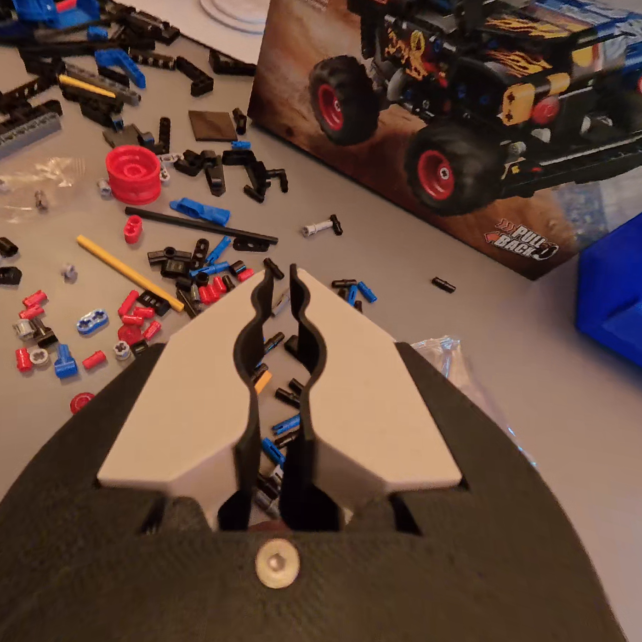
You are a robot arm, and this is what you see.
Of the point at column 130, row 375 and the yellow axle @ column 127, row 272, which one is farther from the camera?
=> the yellow axle @ column 127, row 272
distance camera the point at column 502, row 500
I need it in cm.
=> roughly 6.6 cm
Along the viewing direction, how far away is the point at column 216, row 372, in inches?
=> roughly 3.3 in
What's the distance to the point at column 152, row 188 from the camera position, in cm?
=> roughly 21.7 cm
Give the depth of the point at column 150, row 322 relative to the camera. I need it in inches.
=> roughly 7.4 in
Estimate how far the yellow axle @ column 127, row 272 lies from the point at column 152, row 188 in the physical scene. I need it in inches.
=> roughly 2.4 in
